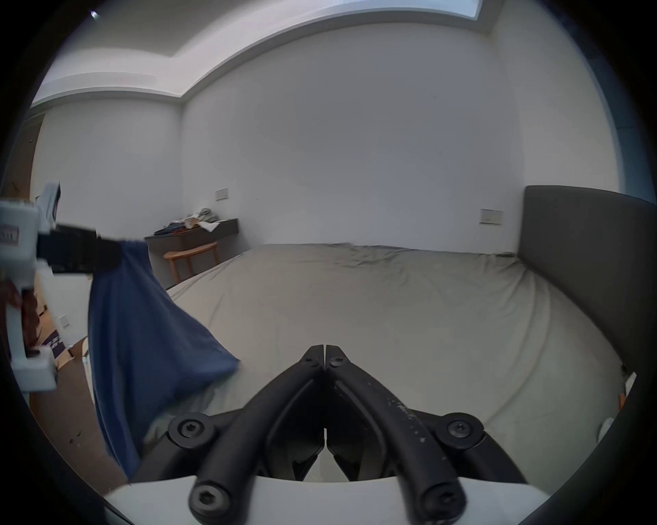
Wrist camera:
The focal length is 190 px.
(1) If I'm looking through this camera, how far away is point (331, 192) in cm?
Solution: 129.7 cm.
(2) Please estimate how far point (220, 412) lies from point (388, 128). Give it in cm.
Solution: roughly 151.2 cm
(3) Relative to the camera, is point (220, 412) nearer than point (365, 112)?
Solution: Yes.
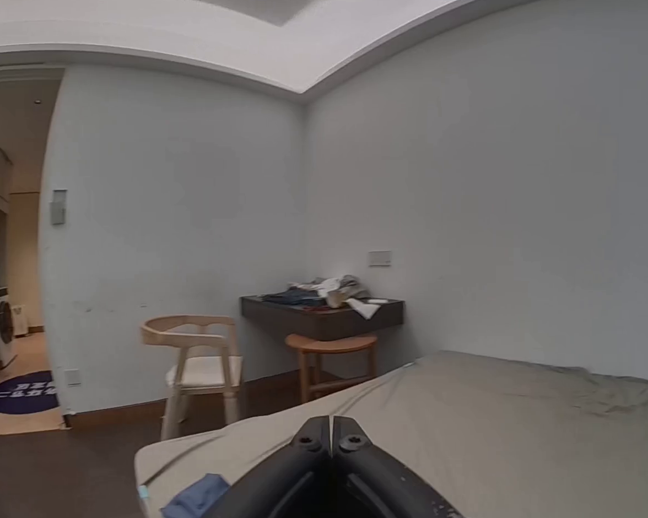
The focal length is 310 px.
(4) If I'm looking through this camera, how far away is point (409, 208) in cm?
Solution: 176.6 cm.
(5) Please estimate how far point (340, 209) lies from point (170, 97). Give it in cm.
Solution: roughly 147.8 cm
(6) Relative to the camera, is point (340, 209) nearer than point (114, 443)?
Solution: No.
